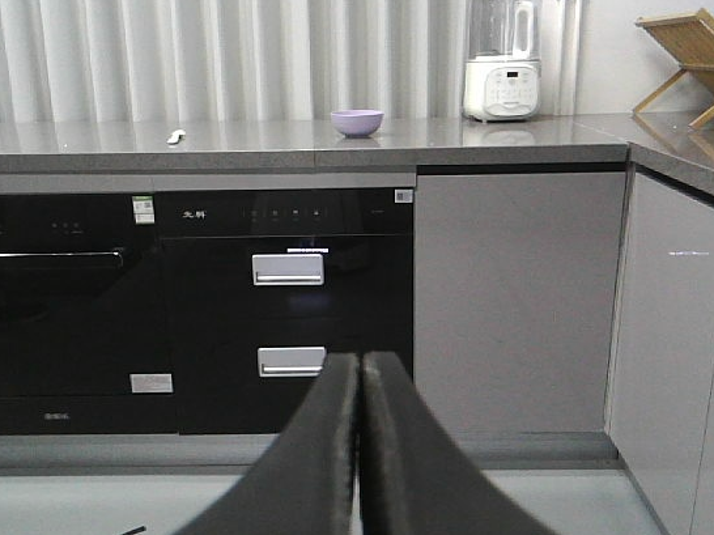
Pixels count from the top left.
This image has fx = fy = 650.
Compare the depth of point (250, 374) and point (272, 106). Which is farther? point (272, 106)
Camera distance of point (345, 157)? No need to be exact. approx. 1.4 m
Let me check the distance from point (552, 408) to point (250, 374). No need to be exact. approx. 0.7 m
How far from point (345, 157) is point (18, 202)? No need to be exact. approx. 0.7 m
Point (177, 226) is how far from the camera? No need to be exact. approx. 1.5 m
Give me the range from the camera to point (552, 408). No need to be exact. approx. 1.6 m
